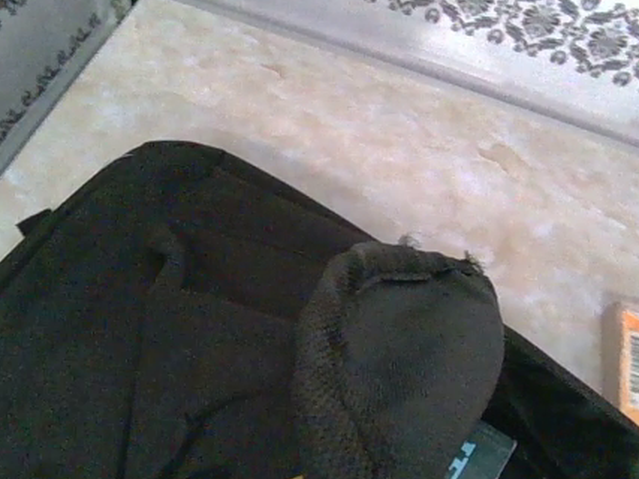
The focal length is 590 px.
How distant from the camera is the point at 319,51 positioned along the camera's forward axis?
56.7 cm

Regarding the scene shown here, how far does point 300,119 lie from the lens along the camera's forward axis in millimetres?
519

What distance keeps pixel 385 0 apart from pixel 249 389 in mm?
400

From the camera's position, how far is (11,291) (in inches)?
11.78

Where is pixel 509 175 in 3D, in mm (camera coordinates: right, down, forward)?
(165, -55, 511)

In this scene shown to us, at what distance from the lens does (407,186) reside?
0.492 m

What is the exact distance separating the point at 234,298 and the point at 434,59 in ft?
1.188

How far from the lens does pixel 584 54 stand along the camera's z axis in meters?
0.523

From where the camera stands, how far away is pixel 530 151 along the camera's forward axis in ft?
1.734

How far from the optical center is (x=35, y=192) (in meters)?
0.449

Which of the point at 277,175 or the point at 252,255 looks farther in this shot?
the point at 277,175

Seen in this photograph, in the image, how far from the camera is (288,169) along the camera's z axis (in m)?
0.487

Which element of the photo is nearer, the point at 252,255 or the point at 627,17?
the point at 252,255

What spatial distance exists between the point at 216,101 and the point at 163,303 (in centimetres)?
26.1

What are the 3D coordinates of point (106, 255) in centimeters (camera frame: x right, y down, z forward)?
(-11.4, 0.9, 32.0)

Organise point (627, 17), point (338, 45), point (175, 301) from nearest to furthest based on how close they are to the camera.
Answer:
point (175, 301) < point (627, 17) < point (338, 45)

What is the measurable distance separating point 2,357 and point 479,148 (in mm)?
404

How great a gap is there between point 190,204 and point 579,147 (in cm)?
37.3

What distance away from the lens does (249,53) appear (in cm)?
55.6

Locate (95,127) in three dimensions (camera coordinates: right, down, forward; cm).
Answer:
(-18.1, -8.9, 48.8)

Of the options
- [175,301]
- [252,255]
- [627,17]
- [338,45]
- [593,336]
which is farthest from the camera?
[338,45]

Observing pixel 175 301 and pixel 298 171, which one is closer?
pixel 175 301

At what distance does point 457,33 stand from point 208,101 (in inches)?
9.14
